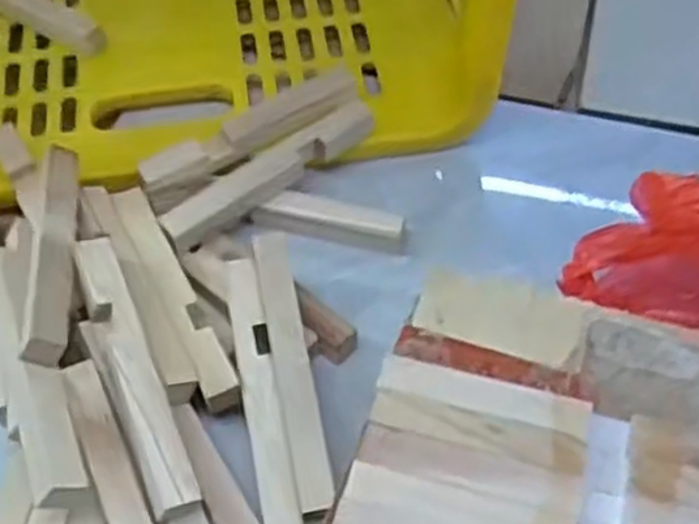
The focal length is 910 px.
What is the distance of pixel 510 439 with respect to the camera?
386 mm

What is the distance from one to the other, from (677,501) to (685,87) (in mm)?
336

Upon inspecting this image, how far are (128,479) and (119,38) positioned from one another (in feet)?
1.131

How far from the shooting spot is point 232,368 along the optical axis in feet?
1.521

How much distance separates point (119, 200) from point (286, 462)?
18.9cm

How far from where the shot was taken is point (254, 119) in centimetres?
56.5

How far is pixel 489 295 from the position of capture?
47.7 cm

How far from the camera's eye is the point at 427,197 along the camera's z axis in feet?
1.908

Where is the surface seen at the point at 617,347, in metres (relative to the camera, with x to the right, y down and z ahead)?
(0.127, 0.040, 0.432)

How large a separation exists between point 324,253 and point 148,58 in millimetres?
207

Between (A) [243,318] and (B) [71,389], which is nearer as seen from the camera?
(B) [71,389]

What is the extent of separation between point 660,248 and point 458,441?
159 mm

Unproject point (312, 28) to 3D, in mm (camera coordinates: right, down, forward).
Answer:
(-27, -167, 646)

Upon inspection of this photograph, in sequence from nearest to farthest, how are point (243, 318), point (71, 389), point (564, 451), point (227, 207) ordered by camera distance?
point (564, 451) < point (71, 389) < point (243, 318) < point (227, 207)

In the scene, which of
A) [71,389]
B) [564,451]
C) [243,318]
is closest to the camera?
[564,451]

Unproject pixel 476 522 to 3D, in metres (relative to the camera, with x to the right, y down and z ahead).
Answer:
(0.051, 0.105, 0.367)

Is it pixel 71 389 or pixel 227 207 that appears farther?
pixel 227 207

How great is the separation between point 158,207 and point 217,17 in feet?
0.626

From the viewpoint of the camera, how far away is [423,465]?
0.382 metres

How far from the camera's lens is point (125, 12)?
656 millimetres

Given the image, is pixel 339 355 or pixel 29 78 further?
pixel 29 78

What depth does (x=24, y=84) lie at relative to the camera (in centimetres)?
61.9

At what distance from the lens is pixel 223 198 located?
53.6 cm
